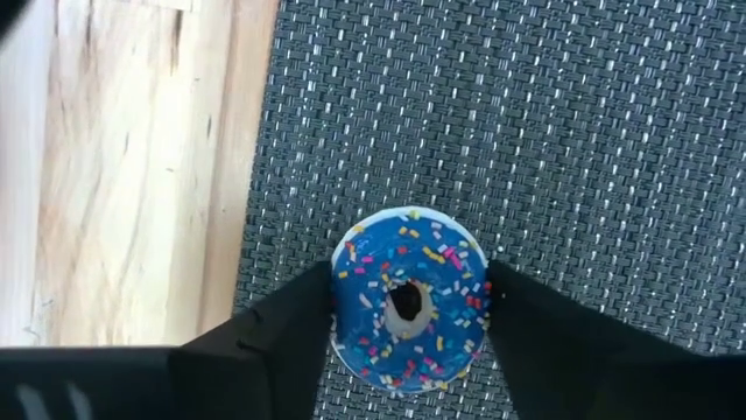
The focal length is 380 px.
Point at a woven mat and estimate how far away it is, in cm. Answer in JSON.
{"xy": [560, 127], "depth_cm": 10.3}
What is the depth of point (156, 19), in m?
0.10
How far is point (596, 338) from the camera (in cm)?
6.2
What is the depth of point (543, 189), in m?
0.10
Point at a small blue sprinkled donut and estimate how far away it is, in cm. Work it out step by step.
Pixel: (408, 300)
Opposite edges: (411, 207), (411, 392)
Size in the image = 392 - 207 = 185 px
Real size ≈ 4.7 cm
Depth = focal length * real size / size in the image = 380 * 4.7 / 185 = 9.7 cm
